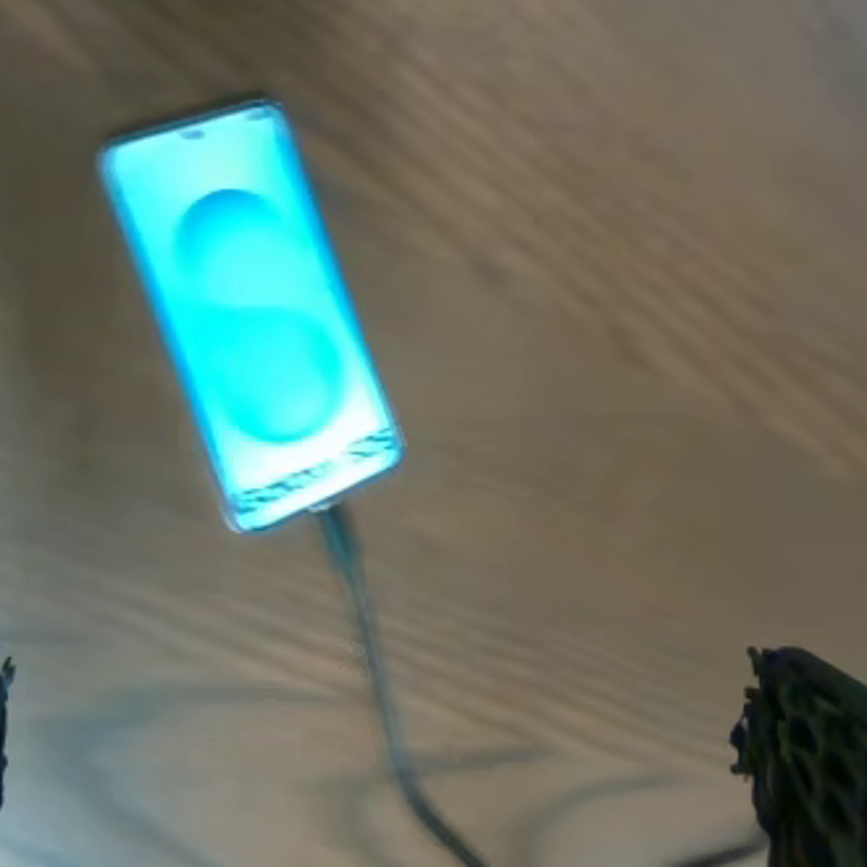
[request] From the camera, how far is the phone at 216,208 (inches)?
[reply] 11.8 in
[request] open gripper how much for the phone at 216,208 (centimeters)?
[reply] 6.9 cm
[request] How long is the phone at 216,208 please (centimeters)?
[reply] 14.7 cm
